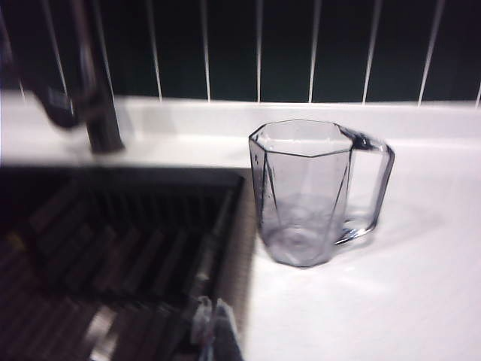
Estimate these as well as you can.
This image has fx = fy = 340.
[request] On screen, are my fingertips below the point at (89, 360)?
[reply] No.
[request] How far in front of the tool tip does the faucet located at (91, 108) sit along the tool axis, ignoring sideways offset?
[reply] Roughly 35.2 centimetres ahead of the tips.
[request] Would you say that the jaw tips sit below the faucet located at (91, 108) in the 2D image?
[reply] Yes.
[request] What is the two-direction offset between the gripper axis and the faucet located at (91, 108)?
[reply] It's 19.3 centimetres to the left and 7.0 centimetres down in the gripper's frame.
